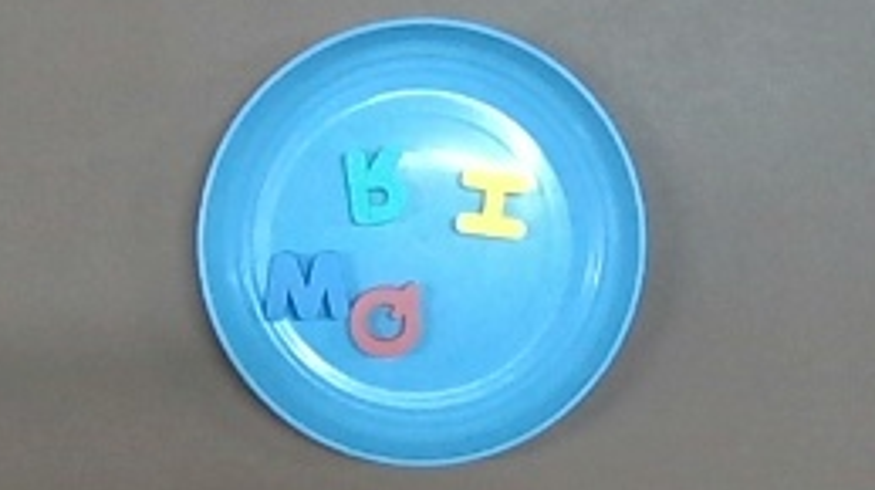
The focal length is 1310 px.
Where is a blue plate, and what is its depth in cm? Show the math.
Position in the image: (420, 214)
Edges: (265, 400), (580, 85)
Size in the image = sqrt((580 - 265)^2 + (400 - 85)^2) = 445 px
Physical size: about 19.8 cm
Distance = focal length * physical size / size in the image = 1310 * 19.8 / 445 = 58.3 cm
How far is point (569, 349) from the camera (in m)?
0.592
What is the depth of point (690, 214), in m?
0.598
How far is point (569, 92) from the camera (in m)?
0.574
